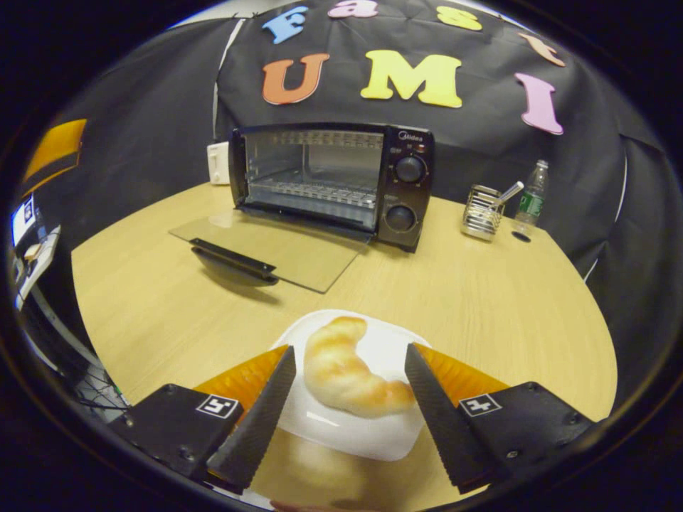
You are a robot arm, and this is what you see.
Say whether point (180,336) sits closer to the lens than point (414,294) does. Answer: Yes.
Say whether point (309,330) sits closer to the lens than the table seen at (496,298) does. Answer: Yes.
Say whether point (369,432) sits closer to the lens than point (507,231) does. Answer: Yes.
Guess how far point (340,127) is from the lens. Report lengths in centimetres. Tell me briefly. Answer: That's 26.0 cm.
